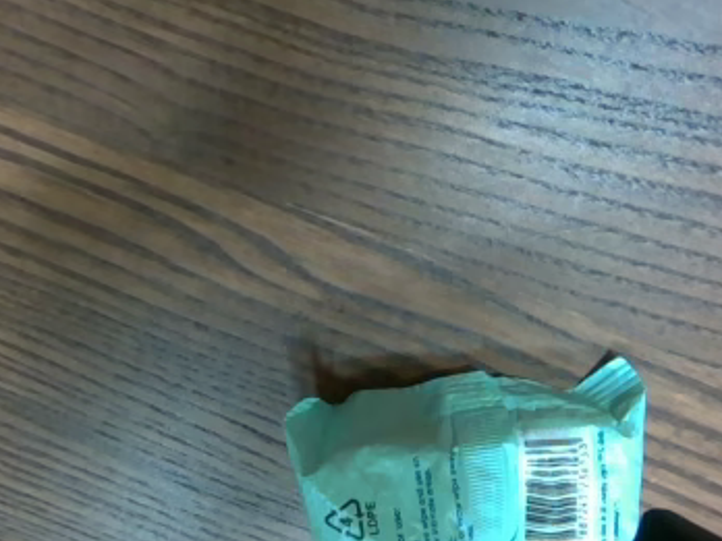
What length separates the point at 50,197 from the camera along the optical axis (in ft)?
0.52

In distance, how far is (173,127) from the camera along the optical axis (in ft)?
0.51

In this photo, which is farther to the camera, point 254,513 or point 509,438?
point 254,513

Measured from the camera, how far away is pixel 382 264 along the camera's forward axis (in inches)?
6.38

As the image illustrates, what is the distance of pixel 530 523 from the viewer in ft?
0.51

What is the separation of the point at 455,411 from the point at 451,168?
5.7 cm

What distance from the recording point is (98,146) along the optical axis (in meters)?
0.16

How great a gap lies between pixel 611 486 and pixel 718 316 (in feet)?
0.15

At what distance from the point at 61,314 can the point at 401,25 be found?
107 mm

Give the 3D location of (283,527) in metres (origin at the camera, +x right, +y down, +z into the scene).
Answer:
(-0.021, 0.070, 0.179)

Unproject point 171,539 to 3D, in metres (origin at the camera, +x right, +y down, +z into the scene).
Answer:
(-0.053, 0.075, 0.180)

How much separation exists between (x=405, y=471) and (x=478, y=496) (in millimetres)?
17

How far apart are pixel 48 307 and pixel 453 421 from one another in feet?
0.34

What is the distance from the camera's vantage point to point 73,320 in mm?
166

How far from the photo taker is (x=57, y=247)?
6.35 inches

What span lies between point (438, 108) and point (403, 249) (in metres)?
0.03

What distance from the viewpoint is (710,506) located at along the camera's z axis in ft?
0.58

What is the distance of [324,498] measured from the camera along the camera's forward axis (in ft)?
0.52

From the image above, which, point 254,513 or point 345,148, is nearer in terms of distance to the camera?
point 345,148

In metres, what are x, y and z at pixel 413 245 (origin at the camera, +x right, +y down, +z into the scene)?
(0.012, -0.006, 0.161)
